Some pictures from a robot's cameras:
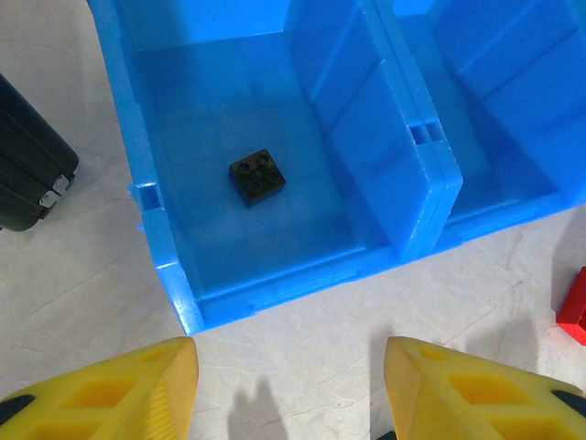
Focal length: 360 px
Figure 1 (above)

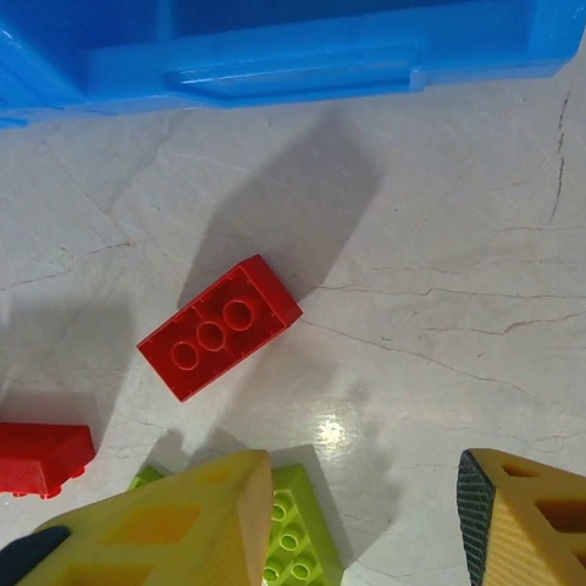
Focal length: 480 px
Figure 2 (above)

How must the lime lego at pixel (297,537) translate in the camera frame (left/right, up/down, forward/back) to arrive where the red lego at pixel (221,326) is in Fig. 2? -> 0.028 m left, 0.098 m up and 0.022 m back
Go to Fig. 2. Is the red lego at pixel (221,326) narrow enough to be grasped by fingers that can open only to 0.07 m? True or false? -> true
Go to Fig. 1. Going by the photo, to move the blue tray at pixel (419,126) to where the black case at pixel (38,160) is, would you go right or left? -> left
